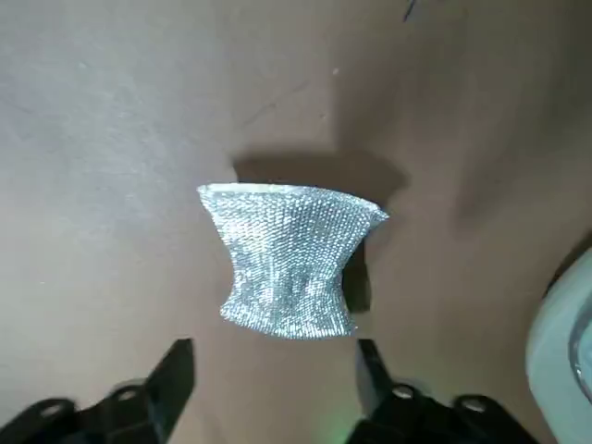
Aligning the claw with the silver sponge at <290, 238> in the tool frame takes 5 millimetres to the right and 43 millimetres up.
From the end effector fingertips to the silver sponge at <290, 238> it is 56 millimetres.
